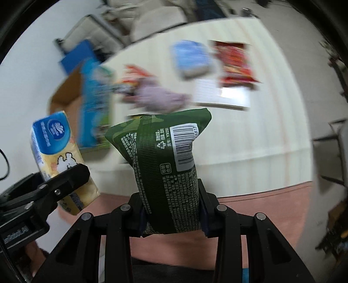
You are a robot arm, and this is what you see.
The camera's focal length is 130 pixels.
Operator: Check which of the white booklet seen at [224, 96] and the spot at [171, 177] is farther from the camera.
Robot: the white booklet seen at [224, 96]
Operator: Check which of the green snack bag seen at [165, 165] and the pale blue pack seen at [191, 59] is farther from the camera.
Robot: the pale blue pack
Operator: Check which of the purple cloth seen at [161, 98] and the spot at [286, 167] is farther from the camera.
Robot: the purple cloth seen at [161, 98]
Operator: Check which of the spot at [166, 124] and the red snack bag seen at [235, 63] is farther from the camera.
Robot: the red snack bag seen at [235, 63]
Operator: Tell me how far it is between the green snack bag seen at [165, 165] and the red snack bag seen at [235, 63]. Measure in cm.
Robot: 21.4cm
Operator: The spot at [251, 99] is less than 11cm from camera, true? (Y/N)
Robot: N
